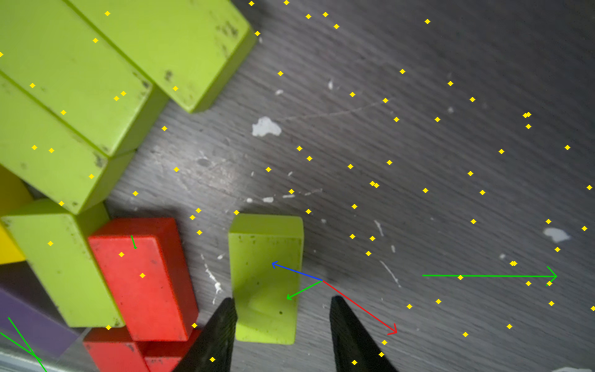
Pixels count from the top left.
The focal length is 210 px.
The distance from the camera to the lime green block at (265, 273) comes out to 86 mm.
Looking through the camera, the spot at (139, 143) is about 80 mm away.
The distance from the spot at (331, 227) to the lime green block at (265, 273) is 33 mm.
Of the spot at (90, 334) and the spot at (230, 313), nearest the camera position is the spot at (230, 313).
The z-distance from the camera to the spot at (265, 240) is 80 mm.
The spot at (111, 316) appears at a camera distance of 97 mm.
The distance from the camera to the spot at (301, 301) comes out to 108 mm.
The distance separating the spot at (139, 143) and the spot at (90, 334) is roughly 103 mm.
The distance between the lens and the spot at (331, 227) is 91 mm.
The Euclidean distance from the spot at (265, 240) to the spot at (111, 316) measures 84 mm.
